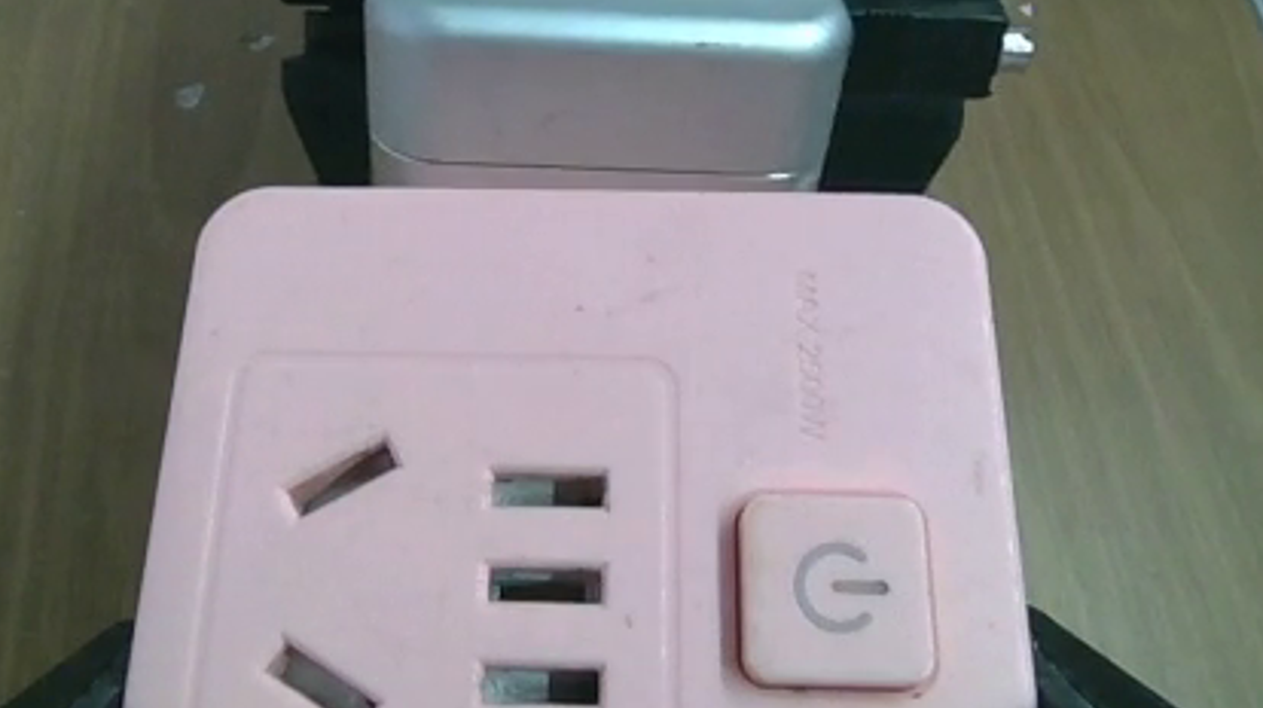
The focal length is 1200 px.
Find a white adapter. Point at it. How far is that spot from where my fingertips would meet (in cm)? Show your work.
Where the fingertips would meet: at (578, 692), depth ≈ 9.5 cm
White adapter: at (584, 633), depth ≈ 7.8 cm
Ahead = object depth - fingertip depth = 7.8 - 9.5 = -1.7 cm
Right of the fingertips ≈ 0.0 cm
Down from the fingertips ≈ -1.0 cm
Total distance = √(ahead² + right² + down²) = √((-1.7)² + 0.0² + (-1.0)²) = 2.0 cm
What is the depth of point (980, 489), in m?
0.082
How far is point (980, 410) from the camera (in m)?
0.084
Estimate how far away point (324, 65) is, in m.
0.159
